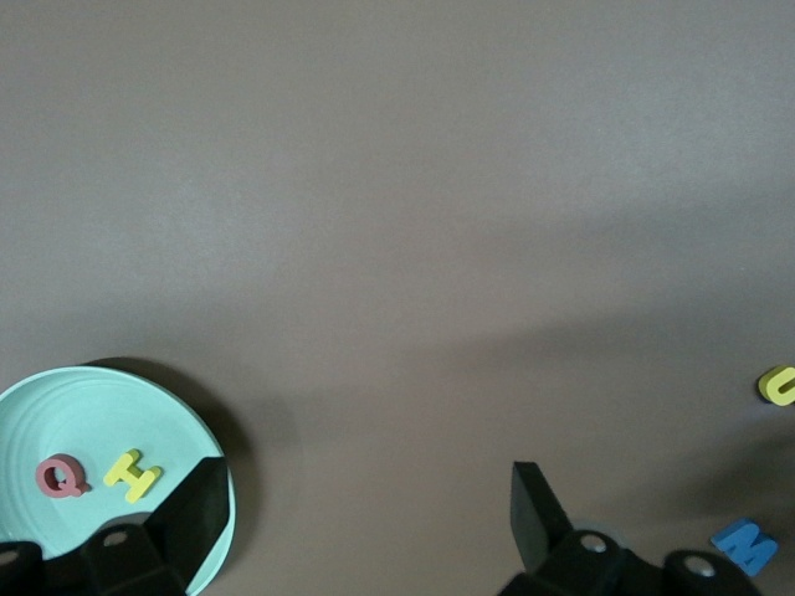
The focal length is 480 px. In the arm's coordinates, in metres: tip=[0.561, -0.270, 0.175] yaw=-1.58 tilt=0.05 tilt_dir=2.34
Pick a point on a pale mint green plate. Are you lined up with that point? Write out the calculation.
Pale mint green plate: at (92, 415)
Where the gripper would land: (396, 358)
Error right in the image ~ -0.228 m
Error up in the image ~ -0.040 m
Image right, in the arm's axes = (cos(yaw), sin(yaw)) = (cos(-1.58), sin(-1.58)) = (-0.009, -1.000)
Image up, in the arm's axes = (-sin(yaw), cos(yaw)) = (1.000, -0.009)
Move = error right * image right + error up * image up = -0.228 * (-0.009, -1.000) + (-0.040) * (1.000, -0.009) = (-0.038, 0.228) m
Goal = tip + move = (0.561, -0.270) + (-0.038, 0.228) = (0.523, -0.042) m
Distance to move = sqrt((-0.038)**2 + 0.228**2) = 0.231 m
Lined up (within 0.02 m)? 0.231 >= 0.02, so no
